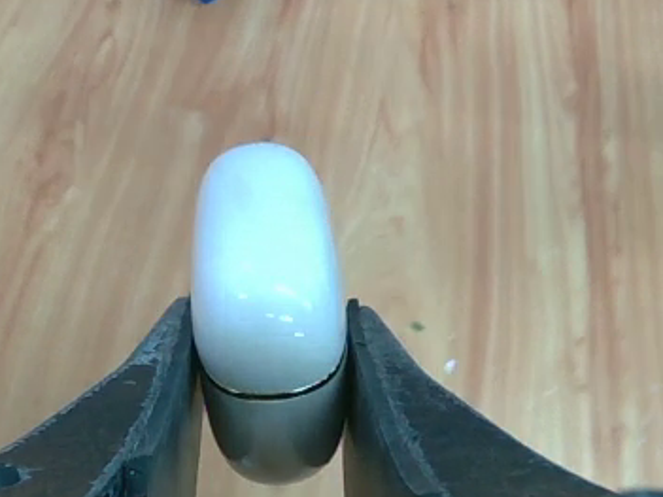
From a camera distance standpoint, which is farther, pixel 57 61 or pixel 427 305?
pixel 57 61

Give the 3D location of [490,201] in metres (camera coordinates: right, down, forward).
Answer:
(0.086, -0.026, 0.456)

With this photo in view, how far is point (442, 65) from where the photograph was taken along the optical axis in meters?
0.508

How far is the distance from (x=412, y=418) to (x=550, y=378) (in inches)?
12.76

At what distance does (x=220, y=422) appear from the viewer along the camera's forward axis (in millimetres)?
119

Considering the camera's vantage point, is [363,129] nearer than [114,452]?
No

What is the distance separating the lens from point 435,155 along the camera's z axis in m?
0.470

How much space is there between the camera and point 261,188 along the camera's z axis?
0.124 meters

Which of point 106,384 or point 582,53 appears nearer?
point 106,384

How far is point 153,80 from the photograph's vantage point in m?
0.488

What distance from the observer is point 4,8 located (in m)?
0.511

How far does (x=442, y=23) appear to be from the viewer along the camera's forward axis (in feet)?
1.728

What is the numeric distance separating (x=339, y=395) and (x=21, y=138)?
0.392 m

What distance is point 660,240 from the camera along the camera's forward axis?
0.449 metres

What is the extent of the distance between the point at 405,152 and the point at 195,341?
362mm

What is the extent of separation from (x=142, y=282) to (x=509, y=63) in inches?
10.40

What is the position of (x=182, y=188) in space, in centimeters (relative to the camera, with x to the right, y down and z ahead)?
(-8.3, -3.4, 44.7)

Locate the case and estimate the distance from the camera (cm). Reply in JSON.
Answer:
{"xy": [267, 257], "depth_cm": 11.4}
